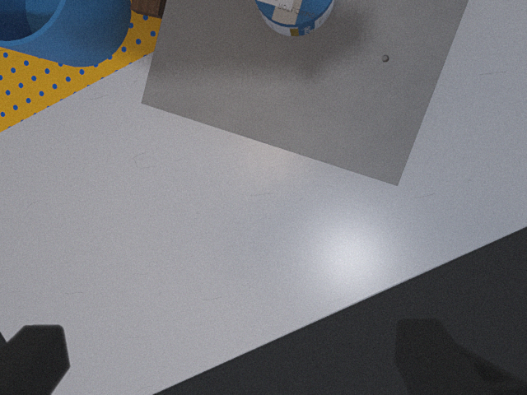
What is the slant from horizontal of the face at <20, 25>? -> Around 90 deg
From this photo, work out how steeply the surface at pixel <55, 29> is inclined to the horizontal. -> Around 90 deg
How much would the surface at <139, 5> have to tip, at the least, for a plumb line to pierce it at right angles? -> Around 0 deg
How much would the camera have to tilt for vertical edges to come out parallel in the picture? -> Around 79 deg
